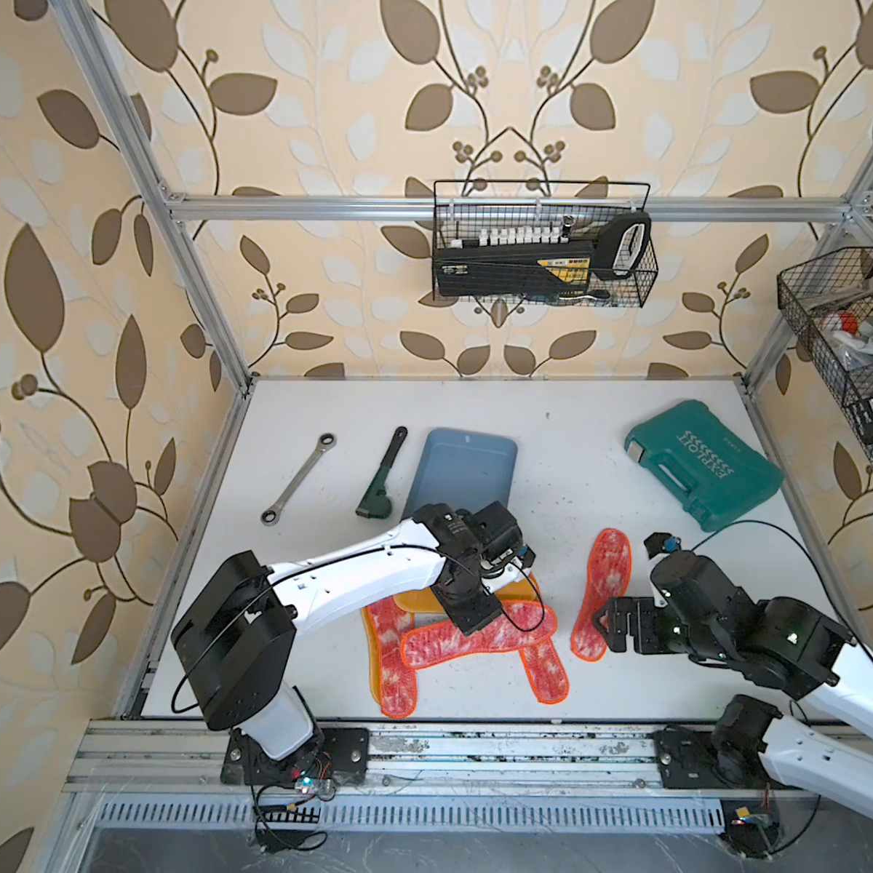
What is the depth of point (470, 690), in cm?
81.9
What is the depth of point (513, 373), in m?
1.25
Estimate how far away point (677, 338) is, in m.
1.18
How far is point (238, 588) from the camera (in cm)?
45.2
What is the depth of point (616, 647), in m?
0.66
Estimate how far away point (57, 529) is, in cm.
72.3
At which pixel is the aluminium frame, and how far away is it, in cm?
(232, 366), 120.6 cm
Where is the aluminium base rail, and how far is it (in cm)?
(424, 776), 74.3 cm
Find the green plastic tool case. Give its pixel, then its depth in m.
(722, 480), 0.999 m
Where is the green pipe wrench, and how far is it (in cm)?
(376, 503), 101.1 cm
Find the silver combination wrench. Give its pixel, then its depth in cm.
(270, 517), 100.2 cm
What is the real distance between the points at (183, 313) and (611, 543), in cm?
94.5
